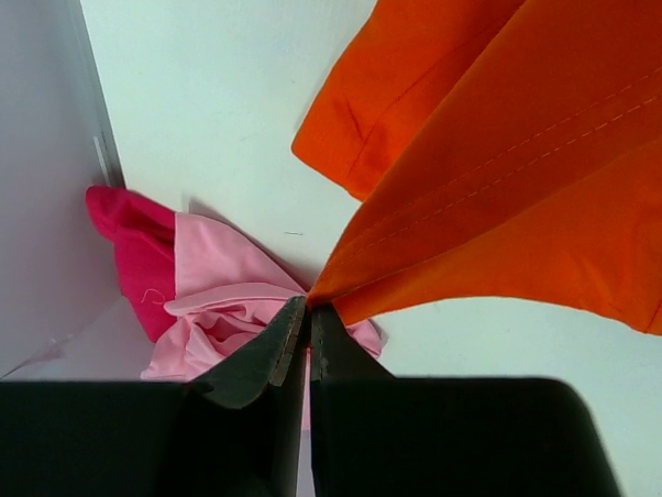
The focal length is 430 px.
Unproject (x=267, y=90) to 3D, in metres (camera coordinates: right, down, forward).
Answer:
(-0.042, -0.105, 0.288)

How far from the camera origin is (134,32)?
0.308 metres

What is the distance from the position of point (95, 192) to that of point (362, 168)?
0.990ft

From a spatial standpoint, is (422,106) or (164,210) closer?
(422,106)

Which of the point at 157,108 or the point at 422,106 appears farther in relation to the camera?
the point at 157,108

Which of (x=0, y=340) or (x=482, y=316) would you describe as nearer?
(x=482, y=316)

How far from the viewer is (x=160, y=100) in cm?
34.1

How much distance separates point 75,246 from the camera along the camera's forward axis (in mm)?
453

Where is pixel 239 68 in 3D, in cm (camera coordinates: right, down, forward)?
(-6.1, -12.0, 28.8)

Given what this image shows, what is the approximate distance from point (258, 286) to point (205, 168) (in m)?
0.112

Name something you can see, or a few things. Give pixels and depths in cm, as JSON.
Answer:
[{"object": "crumpled light pink tee", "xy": [222, 285], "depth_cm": 40.3}, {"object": "dark pink tee", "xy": [134, 252], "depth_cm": 42.9}]

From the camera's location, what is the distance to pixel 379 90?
25.0cm

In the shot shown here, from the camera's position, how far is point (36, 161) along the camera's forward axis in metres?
0.367

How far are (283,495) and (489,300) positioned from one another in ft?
0.891

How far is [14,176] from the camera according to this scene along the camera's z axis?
353mm

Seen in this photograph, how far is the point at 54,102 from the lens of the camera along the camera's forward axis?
14.11 inches

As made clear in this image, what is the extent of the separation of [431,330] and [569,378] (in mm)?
110

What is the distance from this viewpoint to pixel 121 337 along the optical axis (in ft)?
1.703
